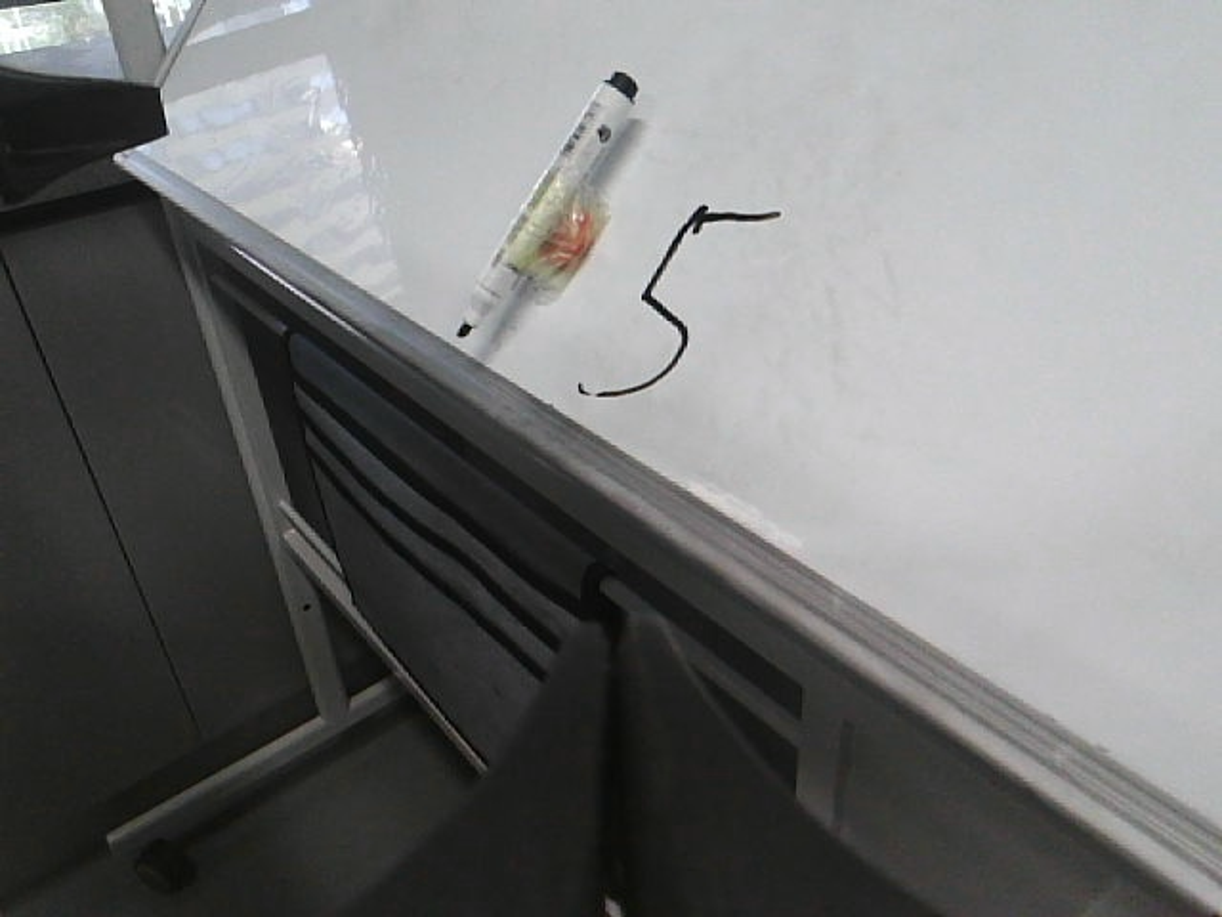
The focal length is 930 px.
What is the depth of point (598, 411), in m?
0.380
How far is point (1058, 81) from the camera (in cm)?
29.4
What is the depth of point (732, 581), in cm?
31.3
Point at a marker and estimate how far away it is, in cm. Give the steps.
Position in the image: (600, 125)
Edges: (468, 333), (629, 77)
Size in the image = √((629 - 468)² + (333 - 77)²) = 302 px
Real size ≈ 12.8 cm
Distance = focal length · real size / size in the image = 930 · 12.8 / 302 = 39.4 cm
